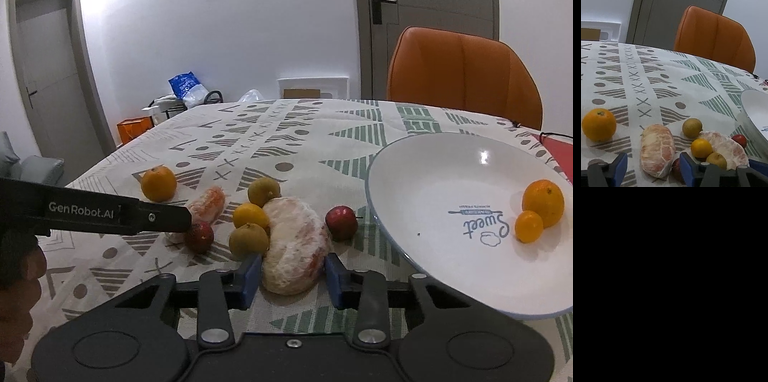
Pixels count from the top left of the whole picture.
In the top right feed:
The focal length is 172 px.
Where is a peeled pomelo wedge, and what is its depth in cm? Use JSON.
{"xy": [657, 149], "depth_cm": 17.9}
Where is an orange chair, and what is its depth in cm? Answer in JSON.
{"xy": [715, 37], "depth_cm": 73.1}
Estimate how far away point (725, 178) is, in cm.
8.9
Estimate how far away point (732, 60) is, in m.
0.78
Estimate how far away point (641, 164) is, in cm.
17.8
